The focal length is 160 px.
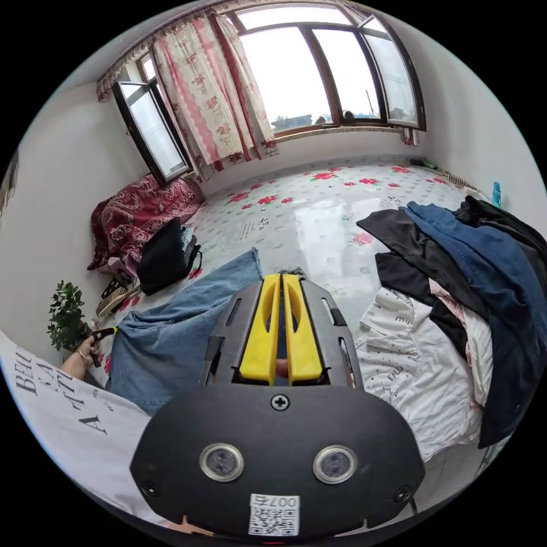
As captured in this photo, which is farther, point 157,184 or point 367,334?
point 157,184

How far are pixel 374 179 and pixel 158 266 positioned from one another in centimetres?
158.9

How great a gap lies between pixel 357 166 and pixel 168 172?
1997 mm

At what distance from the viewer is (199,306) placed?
1.903 ft

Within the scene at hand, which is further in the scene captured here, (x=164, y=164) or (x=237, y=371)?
(x=164, y=164)

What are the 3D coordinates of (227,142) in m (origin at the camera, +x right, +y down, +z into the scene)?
(-0.467, -1.367, 1.220)

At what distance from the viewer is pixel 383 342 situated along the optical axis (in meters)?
0.311

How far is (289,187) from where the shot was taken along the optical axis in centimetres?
117.7

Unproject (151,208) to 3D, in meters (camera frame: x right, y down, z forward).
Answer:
(-1.110, -0.637, 1.117)

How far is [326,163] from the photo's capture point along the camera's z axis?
140.0 cm

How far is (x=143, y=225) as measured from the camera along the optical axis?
3.365 feet

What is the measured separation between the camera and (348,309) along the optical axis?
1.376ft

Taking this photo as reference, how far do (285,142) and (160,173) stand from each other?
1.294 metres

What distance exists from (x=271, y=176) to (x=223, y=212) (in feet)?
2.412

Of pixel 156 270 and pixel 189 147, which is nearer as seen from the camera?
pixel 156 270

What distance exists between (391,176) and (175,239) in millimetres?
1620

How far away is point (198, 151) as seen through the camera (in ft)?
4.092

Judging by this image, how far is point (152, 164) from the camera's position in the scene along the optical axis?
3.416 feet

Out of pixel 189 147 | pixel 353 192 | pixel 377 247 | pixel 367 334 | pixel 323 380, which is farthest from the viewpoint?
pixel 189 147

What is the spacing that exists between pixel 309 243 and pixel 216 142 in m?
1.534

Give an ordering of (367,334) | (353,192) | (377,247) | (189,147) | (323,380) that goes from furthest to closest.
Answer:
(189,147) > (353,192) > (377,247) > (367,334) > (323,380)

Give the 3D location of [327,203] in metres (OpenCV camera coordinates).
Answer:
(0.310, -0.439, 0.843)

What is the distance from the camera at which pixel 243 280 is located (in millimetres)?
612
